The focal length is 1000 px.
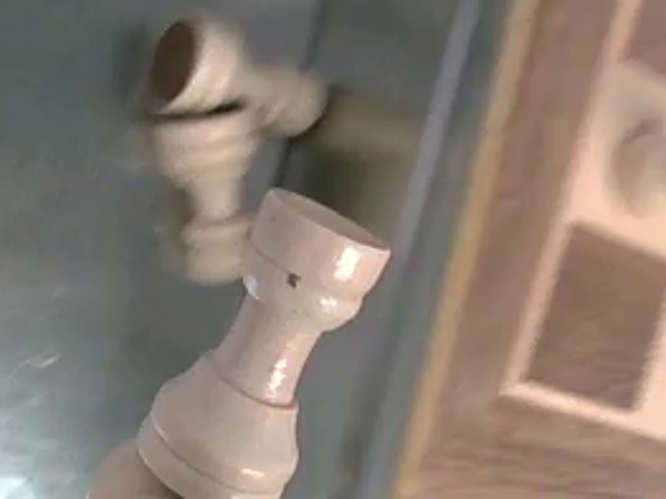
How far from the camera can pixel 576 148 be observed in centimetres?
18.4

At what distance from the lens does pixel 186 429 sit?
99 mm

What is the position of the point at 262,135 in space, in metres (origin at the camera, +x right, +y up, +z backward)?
(-0.012, 0.019, -0.171)

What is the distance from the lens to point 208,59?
149 mm

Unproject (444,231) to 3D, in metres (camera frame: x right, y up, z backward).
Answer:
(0.014, 0.002, -0.134)

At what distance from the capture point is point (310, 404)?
144 millimetres

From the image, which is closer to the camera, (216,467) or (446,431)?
(216,467)

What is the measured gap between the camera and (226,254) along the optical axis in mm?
160

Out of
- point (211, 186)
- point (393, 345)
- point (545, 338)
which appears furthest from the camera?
point (545, 338)

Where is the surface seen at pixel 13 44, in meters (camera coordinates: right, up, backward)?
(-0.049, 0.032, -0.149)

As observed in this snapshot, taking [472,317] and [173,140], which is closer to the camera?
[173,140]

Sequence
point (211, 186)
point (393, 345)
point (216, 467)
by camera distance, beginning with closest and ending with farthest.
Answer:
point (216, 467), point (393, 345), point (211, 186)

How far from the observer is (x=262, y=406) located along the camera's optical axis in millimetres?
100

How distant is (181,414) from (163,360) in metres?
0.07

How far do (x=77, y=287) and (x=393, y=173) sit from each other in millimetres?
54

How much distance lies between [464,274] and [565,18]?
67 millimetres

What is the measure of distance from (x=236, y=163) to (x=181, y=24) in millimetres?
23

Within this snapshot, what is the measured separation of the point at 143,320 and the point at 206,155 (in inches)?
1.24

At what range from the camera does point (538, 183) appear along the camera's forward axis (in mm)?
180

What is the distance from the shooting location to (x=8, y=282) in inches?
5.99

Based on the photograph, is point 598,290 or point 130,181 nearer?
point 130,181

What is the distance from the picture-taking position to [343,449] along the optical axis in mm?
136
